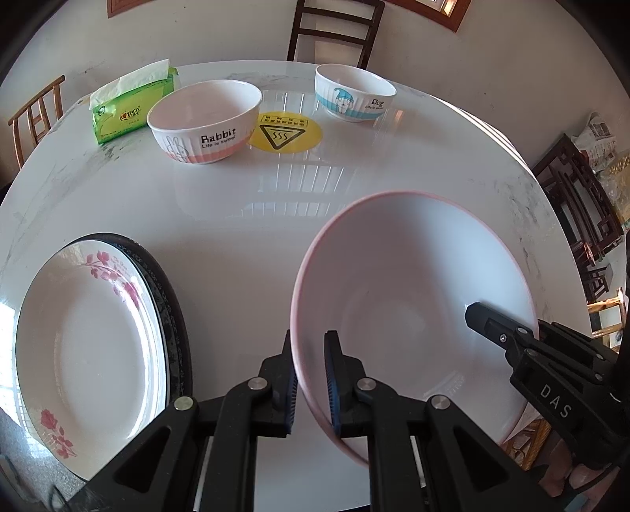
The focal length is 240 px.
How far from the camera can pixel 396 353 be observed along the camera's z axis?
0.157 meters

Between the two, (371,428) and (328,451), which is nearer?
(371,428)

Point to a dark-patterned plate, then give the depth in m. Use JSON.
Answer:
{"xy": [173, 315], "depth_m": 0.121}

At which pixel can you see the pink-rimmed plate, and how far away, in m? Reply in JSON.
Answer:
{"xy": [414, 292], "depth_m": 0.164}

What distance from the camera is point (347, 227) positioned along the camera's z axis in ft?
0.413

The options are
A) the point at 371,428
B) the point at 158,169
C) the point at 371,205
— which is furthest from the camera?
the point at 158,169

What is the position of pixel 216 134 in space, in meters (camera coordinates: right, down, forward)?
(-0.078, -0.114, 0.166)

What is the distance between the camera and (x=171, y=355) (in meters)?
0.107

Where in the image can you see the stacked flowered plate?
[87, 335]

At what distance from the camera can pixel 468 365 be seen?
0.144 meters

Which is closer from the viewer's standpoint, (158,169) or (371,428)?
(371,428)

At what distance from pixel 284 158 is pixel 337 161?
0.193 feet

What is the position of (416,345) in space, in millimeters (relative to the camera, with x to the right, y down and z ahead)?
(77, 53, 159)

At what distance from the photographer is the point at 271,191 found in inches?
8.36

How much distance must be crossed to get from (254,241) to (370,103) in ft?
0.740

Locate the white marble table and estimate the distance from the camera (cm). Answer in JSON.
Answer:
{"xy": [236, 221], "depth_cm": 19.4}

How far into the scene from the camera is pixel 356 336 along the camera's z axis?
0.155 meters

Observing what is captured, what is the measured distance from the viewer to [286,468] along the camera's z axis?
0.407 feet

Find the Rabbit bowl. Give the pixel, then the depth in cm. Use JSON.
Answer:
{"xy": [205, 120], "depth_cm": 21.9}

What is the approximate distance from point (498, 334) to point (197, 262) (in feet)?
0.714

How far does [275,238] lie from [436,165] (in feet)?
0.855

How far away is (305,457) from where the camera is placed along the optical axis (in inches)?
5.09
